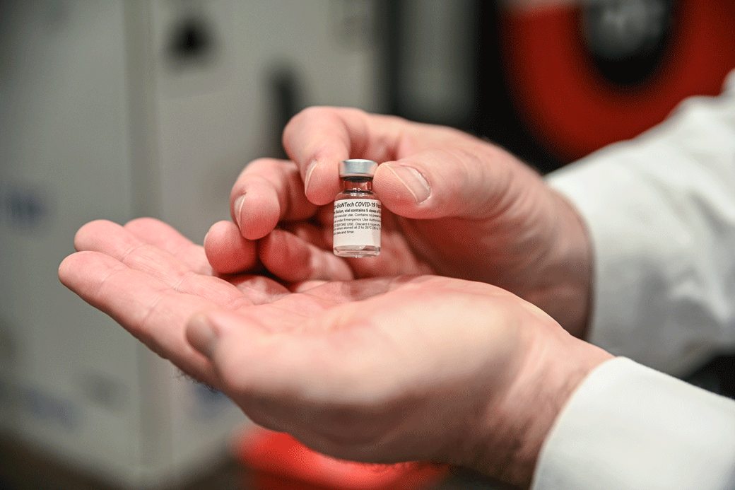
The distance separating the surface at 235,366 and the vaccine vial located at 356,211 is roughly 8.2 cm.
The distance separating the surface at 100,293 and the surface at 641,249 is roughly 26.9 cm.
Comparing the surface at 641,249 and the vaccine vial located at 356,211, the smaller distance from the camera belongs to the vaccine vial located at 356,211.
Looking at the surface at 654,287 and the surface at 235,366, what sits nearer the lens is the surface at 235,366.
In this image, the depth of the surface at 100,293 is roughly 20.5 cm.
